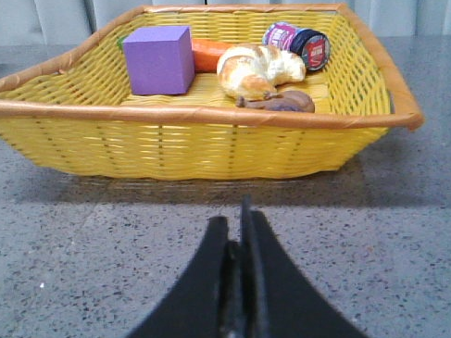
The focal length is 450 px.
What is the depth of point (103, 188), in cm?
32.9
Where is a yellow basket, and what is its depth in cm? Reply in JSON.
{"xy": [68, 111], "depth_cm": 26.7}
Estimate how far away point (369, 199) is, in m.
0.301
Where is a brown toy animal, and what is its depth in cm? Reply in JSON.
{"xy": [291, 100], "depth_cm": 36.6}
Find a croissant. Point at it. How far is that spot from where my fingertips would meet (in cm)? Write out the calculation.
Where the fingertips would meet: pixel (241, 249), depth ≈ 11.7 cm
Croissant: pixel (249, 69), depth ≈ 44.7 cm
Ahead = object depth - fingertip depth = 44.7 - 11.7 = 33.0 cm
Right of the fingertips ≈ 1.7 cm
Down from the fingertips ≈ -8.5 cm
Total distance = sqrt(ahead^2 + right^2 + down^2) = sqrt(33.0^2 + 1.7^2 + (-8.5)^2) = 34.1 cm
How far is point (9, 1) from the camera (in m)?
0.760
